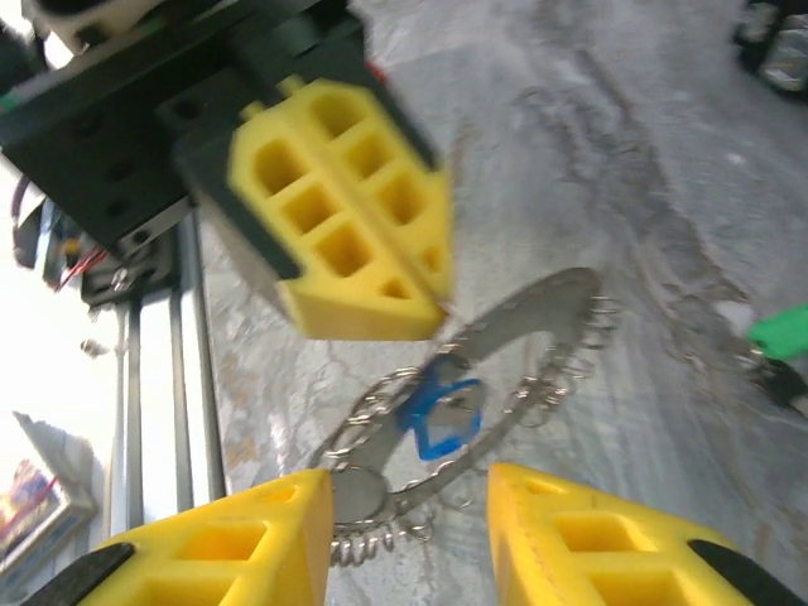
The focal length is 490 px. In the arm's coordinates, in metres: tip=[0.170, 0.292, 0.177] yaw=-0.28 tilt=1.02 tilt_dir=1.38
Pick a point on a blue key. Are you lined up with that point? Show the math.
Blue key: pixel (439, 413)
Spot straight below the gripper: (462, 565)
Offset right in the image ≈ 0.003 m
Offset up in the image ≈ 0.028 m
Image right, in the arm's axes = (cos(yaw), sin(yaw)) = (cos(-0.28), sin(-0.28)) = (0.961, -0.276)
Image up, in the arm's axes = (-sin(yaw), cos(yaw)) = (0.276, 0.961)
Move = offset right × image right + offset up × image up = 0.003 × (0.961, -0.276) + 0.028 × (0.276, 0.961) = (0.011, 0.026) m
Target = tip + move = (0.170, 0.292) + (0.011, 0.026) = (0.181, 0.318) m
Length of the move = √(0.011² + 0.026²) = 0.028 m
Lined up (within 0.02 m)? 0.028 ≥ 0.02, so no
